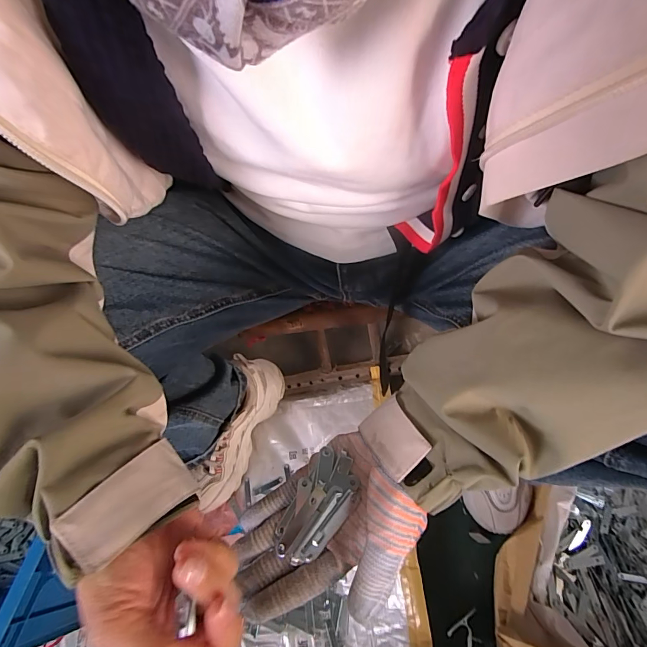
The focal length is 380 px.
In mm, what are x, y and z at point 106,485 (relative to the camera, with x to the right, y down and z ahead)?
(-105, 79, 186)

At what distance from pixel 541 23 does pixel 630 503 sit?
68.3 cm

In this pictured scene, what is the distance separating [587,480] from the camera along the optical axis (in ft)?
1.211

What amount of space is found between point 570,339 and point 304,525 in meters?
0.200

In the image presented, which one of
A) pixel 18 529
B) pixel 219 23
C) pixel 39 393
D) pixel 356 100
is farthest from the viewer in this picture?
pixel 18 529

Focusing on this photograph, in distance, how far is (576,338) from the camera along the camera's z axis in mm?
212

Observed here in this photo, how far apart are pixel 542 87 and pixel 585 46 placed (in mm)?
18

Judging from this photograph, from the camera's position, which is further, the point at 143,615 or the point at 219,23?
the point at 143,615

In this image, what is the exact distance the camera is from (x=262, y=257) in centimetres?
40.0

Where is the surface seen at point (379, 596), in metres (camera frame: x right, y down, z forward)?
(0.034, 0.165, 0.221)

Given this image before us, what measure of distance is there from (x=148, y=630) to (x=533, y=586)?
0.489 meters

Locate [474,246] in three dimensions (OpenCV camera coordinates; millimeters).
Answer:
(143, -72, 365)

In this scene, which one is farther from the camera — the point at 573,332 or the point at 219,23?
the point at 573,332

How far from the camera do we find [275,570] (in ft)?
0.797

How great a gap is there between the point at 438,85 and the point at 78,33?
14.2 cm

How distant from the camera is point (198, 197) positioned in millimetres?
386

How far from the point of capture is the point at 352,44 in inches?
6.17

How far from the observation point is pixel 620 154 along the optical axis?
0.134 m

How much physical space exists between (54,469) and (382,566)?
182mm

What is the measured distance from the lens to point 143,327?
336 mm

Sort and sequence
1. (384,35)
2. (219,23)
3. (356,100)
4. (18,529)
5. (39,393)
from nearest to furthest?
(219,23)
(384,35)
(356,100)
(39,393)
(18,529)

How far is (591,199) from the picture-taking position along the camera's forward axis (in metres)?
0.215

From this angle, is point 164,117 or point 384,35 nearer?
point 384,35
